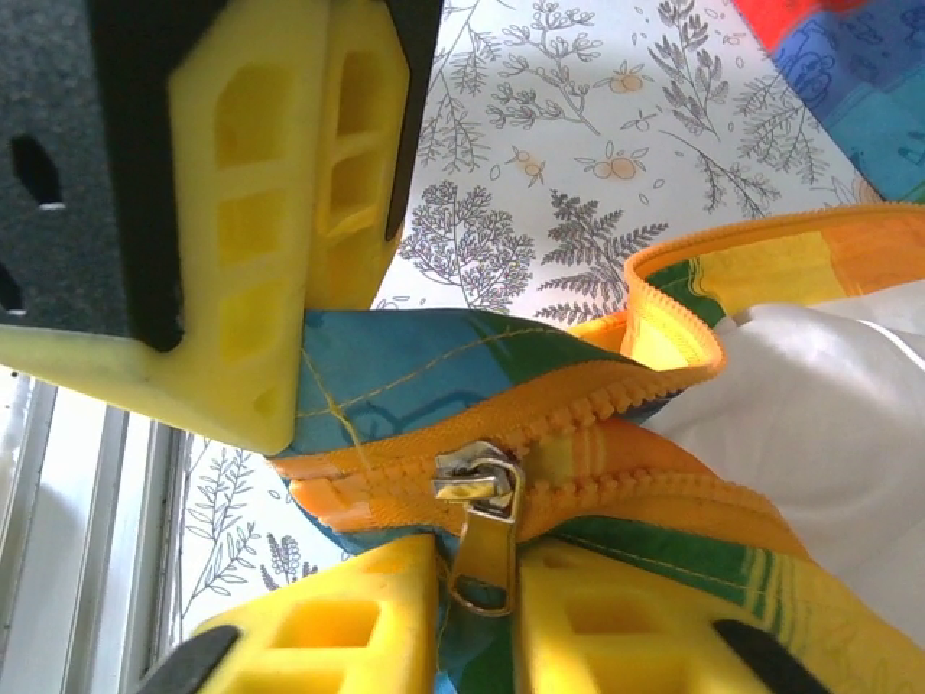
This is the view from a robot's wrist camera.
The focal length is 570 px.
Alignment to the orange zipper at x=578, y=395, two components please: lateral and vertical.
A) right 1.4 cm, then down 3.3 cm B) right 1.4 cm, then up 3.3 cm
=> B) right 1.4 cm, then up 3.3 cm
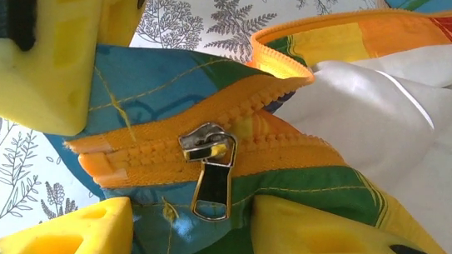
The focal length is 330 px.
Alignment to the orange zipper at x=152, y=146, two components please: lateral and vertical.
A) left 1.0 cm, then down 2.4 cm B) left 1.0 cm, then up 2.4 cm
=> B) left 1.0 cm, then up 2.4 cm
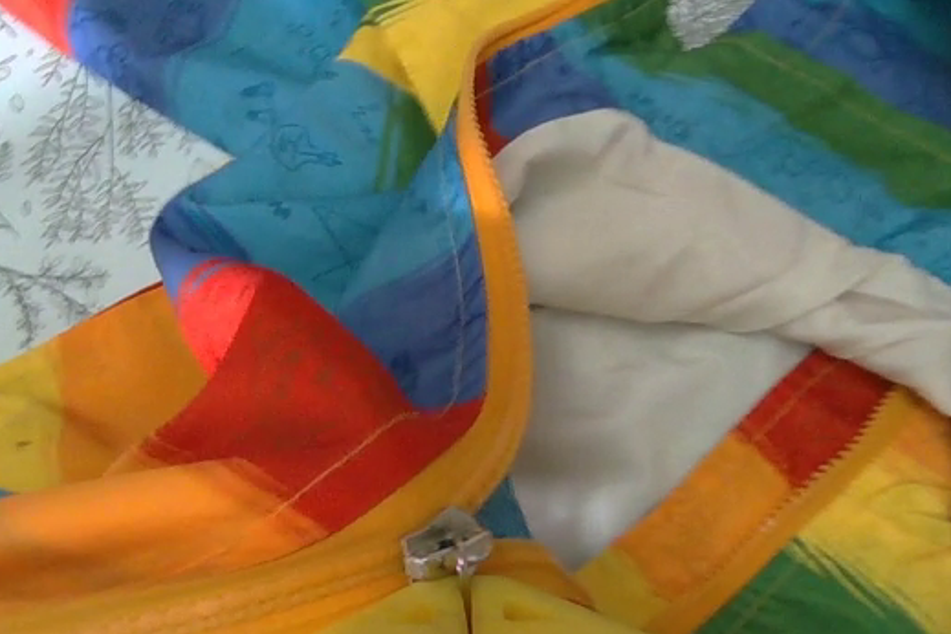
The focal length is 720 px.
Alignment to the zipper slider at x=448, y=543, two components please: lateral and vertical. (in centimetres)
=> Left 0.3 cm, then up 0.5 cm.
